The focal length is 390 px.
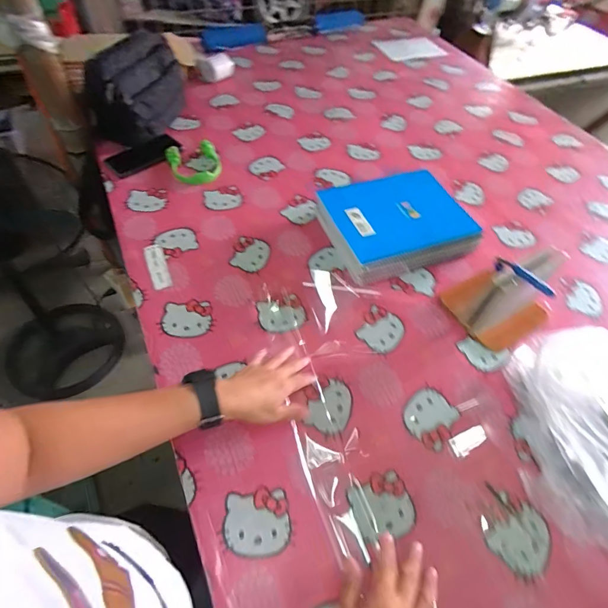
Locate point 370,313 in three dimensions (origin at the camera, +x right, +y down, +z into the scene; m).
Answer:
(0.112, 0.016, 0.657)

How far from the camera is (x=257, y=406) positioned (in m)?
0.468

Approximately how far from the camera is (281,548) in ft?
1.496

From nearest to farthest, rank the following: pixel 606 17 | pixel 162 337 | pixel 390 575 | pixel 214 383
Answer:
1. pixel 390 575
2. pixel 214 383
3. pixel 162 337
4. pixel 606 17

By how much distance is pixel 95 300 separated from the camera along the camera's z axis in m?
1.567

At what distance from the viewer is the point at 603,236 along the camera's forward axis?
814 millimetres

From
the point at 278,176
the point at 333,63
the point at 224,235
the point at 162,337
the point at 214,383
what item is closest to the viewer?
the point at 214,383

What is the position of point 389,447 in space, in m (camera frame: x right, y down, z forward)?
(0.115, 0.194, 0.528)

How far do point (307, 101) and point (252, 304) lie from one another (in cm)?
71.6

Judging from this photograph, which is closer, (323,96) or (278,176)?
(278,176)

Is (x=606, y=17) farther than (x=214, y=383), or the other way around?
(x=606, y=17)

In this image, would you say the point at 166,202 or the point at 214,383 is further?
the point at 166,202

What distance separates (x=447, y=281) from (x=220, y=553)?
0.552 m

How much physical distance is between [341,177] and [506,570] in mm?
755

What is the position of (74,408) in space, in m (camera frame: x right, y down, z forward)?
(-0.219, 0.100, 0.374)

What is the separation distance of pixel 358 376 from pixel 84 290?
1.375m

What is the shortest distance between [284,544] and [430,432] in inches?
9.29

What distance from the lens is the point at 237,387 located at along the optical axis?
0.466m

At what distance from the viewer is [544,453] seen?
20.54 inches

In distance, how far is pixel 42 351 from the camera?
1542 millimetres

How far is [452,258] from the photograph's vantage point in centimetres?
72.5

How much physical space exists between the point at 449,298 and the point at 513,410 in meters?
0.206

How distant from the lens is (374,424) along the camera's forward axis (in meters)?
0.546
